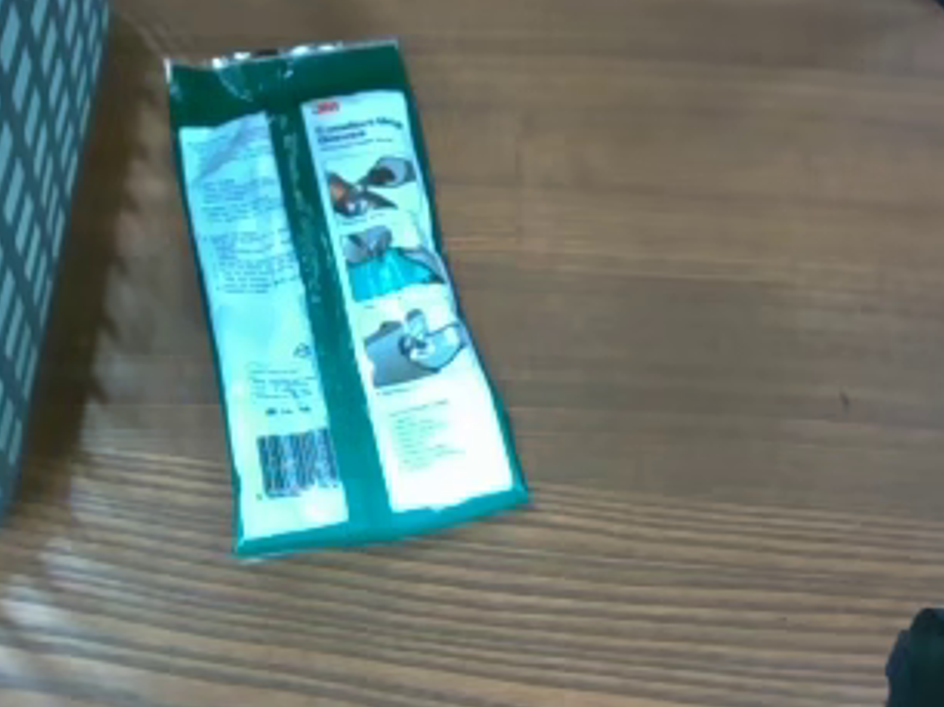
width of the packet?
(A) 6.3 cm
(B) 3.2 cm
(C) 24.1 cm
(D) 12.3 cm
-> (D) 12.3 cm
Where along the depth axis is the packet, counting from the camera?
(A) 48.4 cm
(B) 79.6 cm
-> (A) 48.4 cm
